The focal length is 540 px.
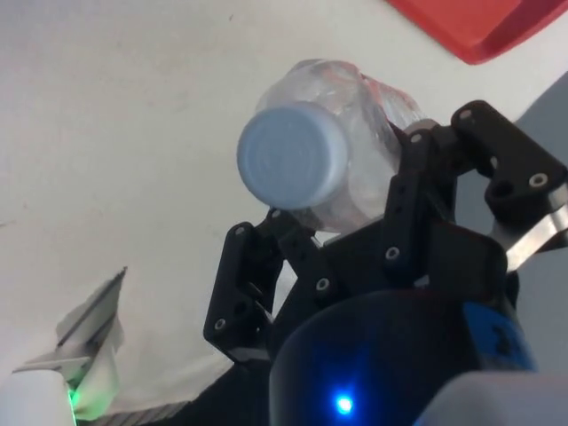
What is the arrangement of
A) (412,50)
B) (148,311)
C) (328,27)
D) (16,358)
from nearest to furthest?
(328,27) < (412,50) < (16,358) < (148,311)

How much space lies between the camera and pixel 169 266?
62.7 centimetres

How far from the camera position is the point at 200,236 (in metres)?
0.60

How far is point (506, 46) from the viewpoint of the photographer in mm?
550

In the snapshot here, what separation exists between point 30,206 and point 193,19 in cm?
20.4

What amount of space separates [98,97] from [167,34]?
6.7 centimetres

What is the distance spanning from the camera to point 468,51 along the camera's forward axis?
0.55 metres

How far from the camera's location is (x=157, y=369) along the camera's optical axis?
2.847ft

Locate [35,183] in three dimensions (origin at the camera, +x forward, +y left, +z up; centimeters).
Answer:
(42.4, 19.5, 3.1)

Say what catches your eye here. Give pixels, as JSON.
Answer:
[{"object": "bottle", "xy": [306, 160]}]

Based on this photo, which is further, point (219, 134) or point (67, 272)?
point (67, 272)

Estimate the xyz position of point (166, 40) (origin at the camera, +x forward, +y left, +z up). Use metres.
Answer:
(0.375, 0.082, 0.126)

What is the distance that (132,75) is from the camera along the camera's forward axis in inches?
15.16

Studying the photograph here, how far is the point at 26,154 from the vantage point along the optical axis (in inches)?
15.61

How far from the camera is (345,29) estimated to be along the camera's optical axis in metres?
0.45

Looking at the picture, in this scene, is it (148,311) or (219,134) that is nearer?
(219,134)

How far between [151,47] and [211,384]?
2.789 feet

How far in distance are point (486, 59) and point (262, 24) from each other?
10.81 inches
